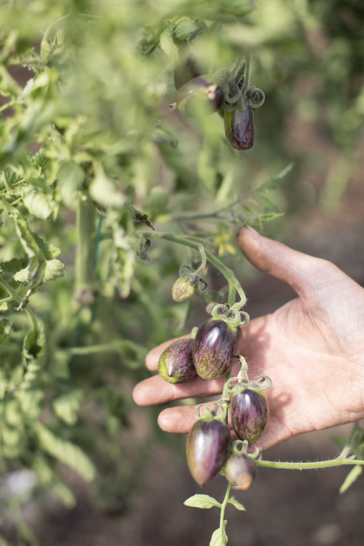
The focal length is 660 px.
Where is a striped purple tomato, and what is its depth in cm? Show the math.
Position in the image: (207, 449)
Endpoints: (199, 484), (213, 418)
Apparent span = √((213 − 199)² + (484 − 418)²) = 67 px
Real span ≈ 3.9 cm
Depth = focal length × real span ÷ apparent span = 660 × 3.9 ÷ 67 = 38.4 cm
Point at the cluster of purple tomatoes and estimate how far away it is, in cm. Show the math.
Position in the image: (240, 403)
Endpoints: (202, 324), (233, 485)
Apparent span = √((233 − 202)² + (485 − 324)²) = 164 px
Real span ≈ 9.8 cm
Depth = focal length × real span ÷ apparent span = 660 × 9.8 ÷ 164 = 39.4 cm
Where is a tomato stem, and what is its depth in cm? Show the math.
Position in the image: (208, 256)
Endpoints: (142, 231), (245, 296)
Apparent span = √((245 − 142)² + (296 − 231)²) = 122 px
Real span ≈ 8.1 cm
Depth = focal length × real span ÷ apparent span = 660 × 8.1 ÷ 122 = 43.8 cm
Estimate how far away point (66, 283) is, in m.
0.559
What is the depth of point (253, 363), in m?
0.517
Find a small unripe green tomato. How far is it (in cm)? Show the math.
Position in the image: (177, 362)
Endpoints: (172, 384), (183, 339)
Apparent span = √((183 − 172)² + (384 − 339)²) = 46 px
Real span ≈ 3.1 cm
Depth = focal length × real span ÷ apparent span = 660 × 3.1 ÷ 46 = 44.5 cm
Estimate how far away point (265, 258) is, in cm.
50.2
